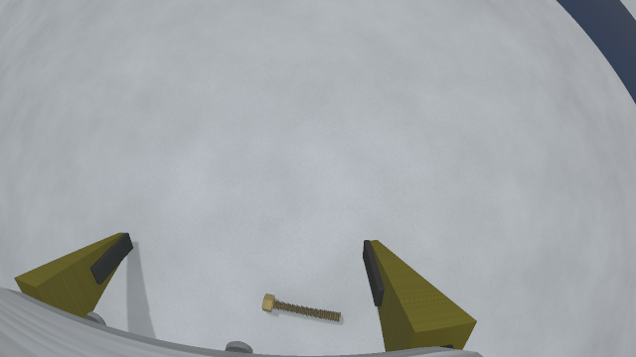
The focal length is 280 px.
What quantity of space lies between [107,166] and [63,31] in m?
0.15

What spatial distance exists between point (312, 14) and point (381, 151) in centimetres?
8.5

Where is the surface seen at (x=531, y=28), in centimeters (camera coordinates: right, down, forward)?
(15.7, -11.1, 14.4)

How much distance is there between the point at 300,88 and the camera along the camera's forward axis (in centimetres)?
12.2

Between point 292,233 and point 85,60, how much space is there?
17.3 centimetres

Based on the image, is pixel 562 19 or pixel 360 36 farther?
pixel 562 19

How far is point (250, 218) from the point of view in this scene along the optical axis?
10.8 centimetres

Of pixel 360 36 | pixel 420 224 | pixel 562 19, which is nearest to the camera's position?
pixel 420 224

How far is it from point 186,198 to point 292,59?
80mm

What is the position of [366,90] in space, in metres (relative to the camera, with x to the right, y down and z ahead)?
(0.022, -0.040, 0.123)

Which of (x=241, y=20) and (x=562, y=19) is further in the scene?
(x=562, y=19)

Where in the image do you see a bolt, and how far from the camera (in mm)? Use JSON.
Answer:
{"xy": [297, 308], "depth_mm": 96}

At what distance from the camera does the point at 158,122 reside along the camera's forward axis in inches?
4.61

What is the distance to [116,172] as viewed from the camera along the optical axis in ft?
0.36

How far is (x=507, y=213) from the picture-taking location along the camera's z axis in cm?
11.1

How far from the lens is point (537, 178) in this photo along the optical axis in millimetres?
116

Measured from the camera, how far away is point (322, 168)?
11.4 cm

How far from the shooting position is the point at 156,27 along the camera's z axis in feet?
0.43
